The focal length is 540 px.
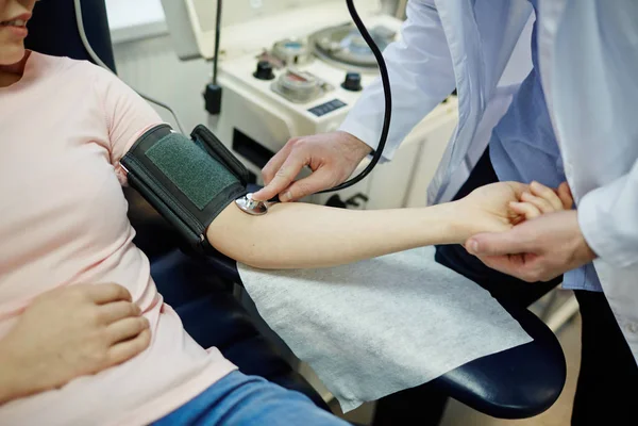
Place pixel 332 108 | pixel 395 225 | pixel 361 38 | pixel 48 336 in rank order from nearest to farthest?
pixel 48 336 → pixel 395 225 → pixel 332 108 → pixel 361 38

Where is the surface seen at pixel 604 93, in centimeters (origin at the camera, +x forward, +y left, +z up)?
(73, -38, 16)

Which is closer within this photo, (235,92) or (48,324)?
(48,324)

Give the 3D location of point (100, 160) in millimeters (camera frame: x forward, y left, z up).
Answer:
(810, 328, 79)

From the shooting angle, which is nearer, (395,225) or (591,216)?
(591,216)

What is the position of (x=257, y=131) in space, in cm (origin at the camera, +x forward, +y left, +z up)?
(125, 14, 19)

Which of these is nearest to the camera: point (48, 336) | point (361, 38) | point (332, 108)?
point (48, 336)

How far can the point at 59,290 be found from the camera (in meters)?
0.71

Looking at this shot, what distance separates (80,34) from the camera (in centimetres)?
93

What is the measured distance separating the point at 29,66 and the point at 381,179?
906 mm

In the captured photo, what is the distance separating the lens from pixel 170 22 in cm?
121

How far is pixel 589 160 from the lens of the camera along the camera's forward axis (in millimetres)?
750

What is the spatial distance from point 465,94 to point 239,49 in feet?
2.15

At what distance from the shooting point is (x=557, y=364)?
2.49ft

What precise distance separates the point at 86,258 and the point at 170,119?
0.86 meters

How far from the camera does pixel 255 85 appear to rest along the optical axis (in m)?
1.22

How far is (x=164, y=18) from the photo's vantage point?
1.33 meters

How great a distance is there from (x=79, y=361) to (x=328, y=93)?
799 mm

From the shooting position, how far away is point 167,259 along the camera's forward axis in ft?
3.40

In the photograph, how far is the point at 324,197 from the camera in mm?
1327

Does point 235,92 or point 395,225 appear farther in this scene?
point 235,92

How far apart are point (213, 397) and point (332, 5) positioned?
1.25m

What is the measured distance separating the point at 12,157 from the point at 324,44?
0.88m
